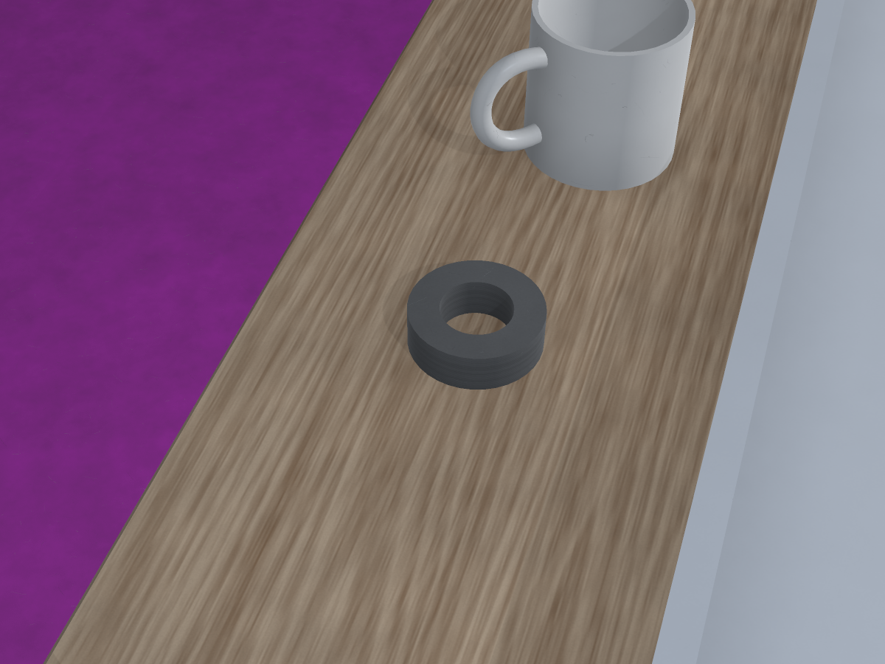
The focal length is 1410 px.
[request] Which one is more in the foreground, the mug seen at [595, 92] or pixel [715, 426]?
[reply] Looks like pixel [715, 426].
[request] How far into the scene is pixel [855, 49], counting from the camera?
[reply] Maybe 30.2in.
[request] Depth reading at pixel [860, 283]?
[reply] Around 25.1in.
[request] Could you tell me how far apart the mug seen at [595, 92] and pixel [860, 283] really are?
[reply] Just about 5.8in.
